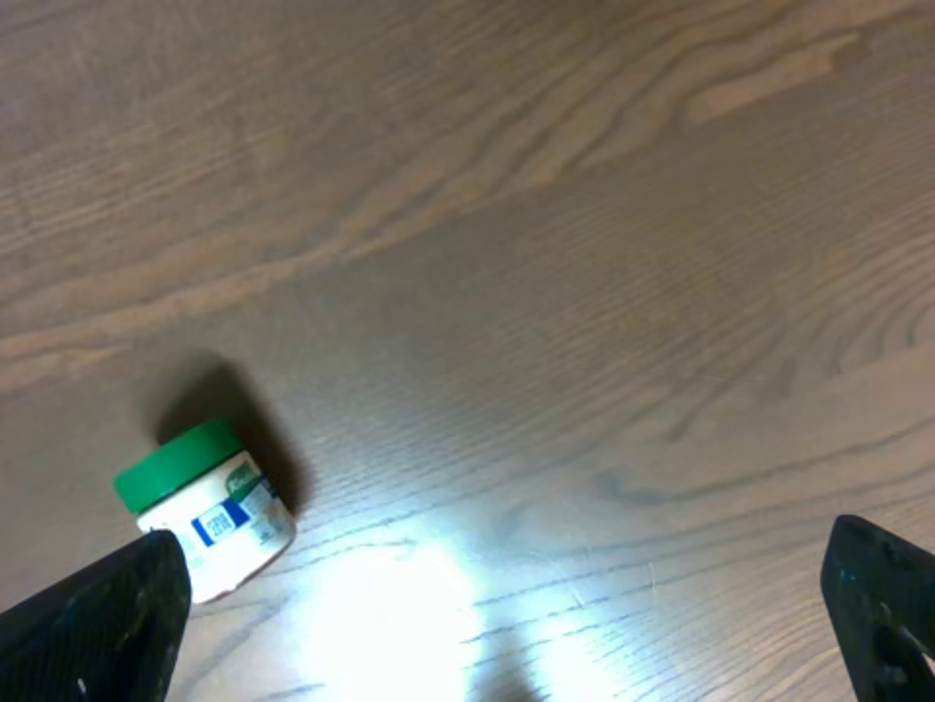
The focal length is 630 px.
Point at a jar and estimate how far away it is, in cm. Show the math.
Location: (197, 494)
Edges: (163, 446), (252, 574)
Size in the image = √((252 - 163)² + (574 - 446)²) = 156 px
Actual size ≈ 8.2 cm
Depth = focal length · actual size / size in the image = 630 · 8.2 / 156 = 33.1 cm
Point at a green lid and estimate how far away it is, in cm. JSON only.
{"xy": [189, 457], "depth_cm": 33.2}
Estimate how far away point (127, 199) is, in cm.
37.8
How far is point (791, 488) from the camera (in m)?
0.405
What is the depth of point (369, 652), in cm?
40.2
